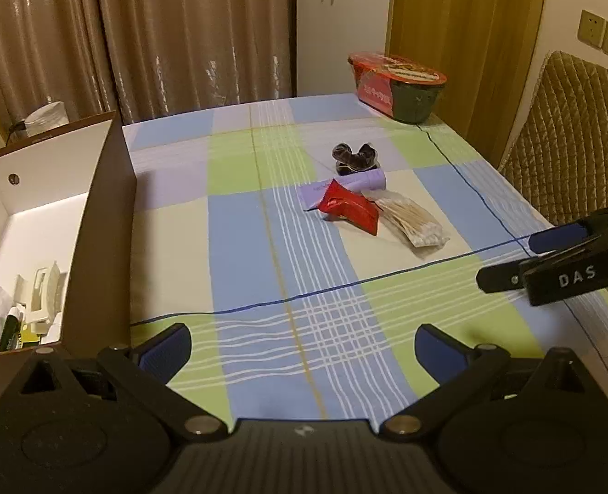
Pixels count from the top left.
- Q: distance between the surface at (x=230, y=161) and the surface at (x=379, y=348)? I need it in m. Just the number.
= 0.341
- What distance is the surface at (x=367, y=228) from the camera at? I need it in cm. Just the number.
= 38.3
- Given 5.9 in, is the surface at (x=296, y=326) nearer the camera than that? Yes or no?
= No
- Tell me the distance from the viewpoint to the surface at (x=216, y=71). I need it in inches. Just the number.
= 52.9
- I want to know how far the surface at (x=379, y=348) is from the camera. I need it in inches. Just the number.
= 11.2
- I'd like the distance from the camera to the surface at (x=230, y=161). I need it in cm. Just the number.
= 48.5
